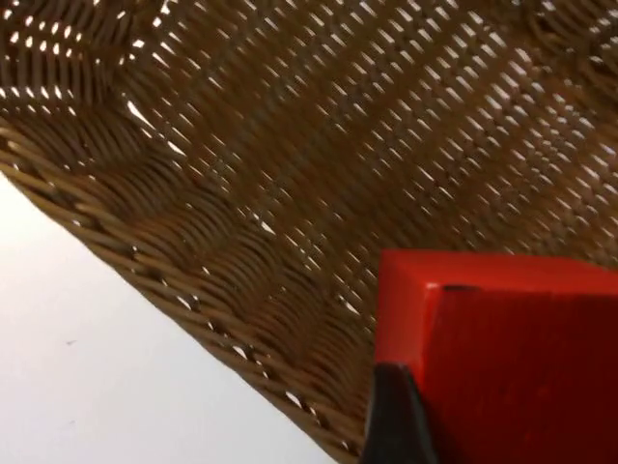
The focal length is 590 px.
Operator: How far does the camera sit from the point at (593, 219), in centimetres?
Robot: 28 centimetres, roughly.
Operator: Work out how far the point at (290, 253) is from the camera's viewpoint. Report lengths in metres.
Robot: The point at (290, 253) sits about 0.29 metres away.
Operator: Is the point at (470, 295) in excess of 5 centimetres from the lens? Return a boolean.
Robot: true
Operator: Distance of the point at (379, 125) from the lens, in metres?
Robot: Estimated at 0.29 metres.
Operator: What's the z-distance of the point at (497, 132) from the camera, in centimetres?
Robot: I'd say 28 centimetres.
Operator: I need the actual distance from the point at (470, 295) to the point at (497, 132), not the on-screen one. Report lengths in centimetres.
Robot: About 20 centimetres, straight-line.
